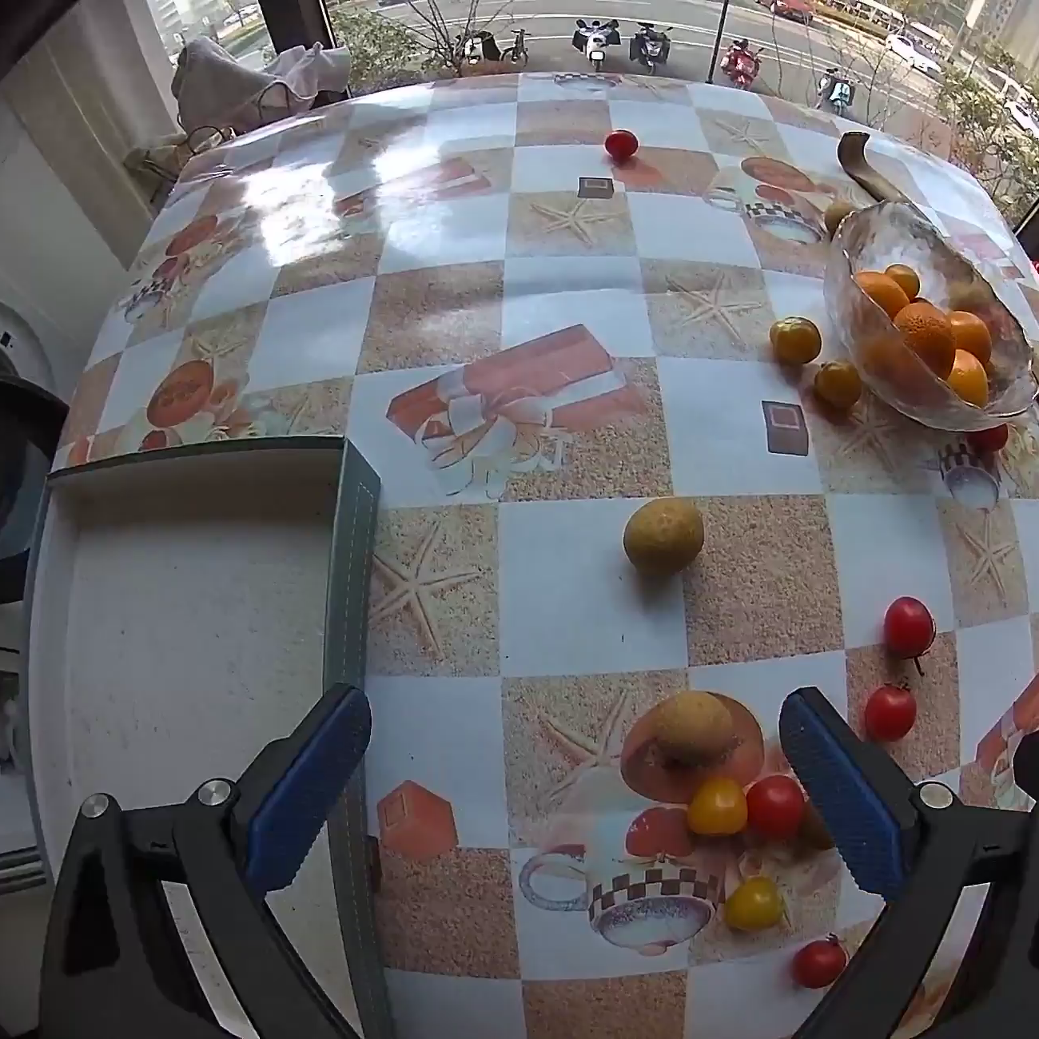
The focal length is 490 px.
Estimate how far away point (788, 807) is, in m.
0.141
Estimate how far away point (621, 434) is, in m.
0.192
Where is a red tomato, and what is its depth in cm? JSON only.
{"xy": [774, 802], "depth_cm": 14.2}
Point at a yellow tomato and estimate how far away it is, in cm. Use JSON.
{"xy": [716, 813], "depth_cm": 14.3}
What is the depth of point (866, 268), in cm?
20.8
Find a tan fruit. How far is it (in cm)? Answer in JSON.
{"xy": [667, 531], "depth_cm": 16.0}
